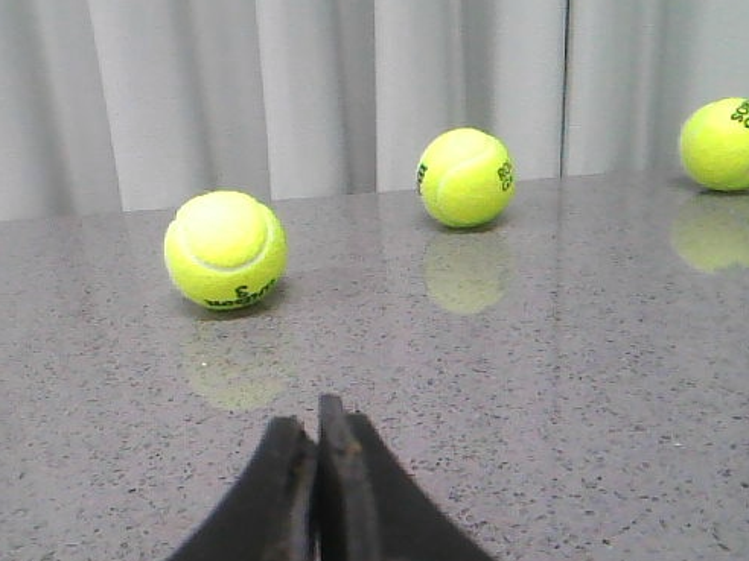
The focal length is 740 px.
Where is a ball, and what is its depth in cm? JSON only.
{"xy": [226, 250], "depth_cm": 39.6}
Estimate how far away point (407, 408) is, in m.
0.309
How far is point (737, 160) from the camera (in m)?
0.526
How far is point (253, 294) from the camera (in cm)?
41.4
